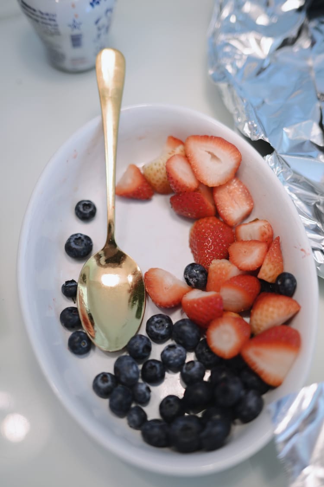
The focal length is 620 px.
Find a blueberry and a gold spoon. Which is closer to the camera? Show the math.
Blueberry: pixel (186, 433), depth ≈ 32.2 cm
Gold spoon: pixel (110, 265), depth ≈ 39.3 cm
Depths: 32.2 < 39.3
Closer: blueberry
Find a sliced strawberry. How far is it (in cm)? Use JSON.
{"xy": [272, 353], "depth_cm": 33.7}
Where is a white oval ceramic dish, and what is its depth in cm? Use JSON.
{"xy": [149, 250], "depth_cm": 42.0}
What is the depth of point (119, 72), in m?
0.428
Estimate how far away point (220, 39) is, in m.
0.501
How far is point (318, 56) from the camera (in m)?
0.512
